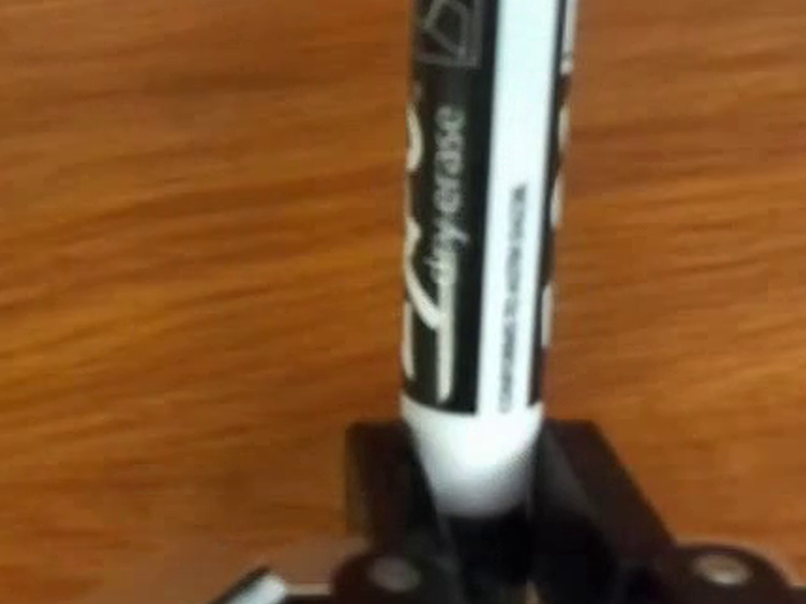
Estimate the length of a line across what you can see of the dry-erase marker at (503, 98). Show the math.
True span: about 1.5 cm
Edges: (413, 96), (564, 100)
Span in the image = sqrt((564 - 413)^2 + (100 - 96)^2) = 151 px
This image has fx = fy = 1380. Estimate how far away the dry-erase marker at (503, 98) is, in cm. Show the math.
Depth = focal length * true span / span in the image = 1380 * 1.5 / 151 = 13.7 cm
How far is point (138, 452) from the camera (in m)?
0.26
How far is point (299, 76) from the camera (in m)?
0.23
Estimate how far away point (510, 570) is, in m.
0.16
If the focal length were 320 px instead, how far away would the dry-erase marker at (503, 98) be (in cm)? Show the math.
Depth = focal length * true span / span in the image = 320 * 1.5 / 151 = 3.2 cm
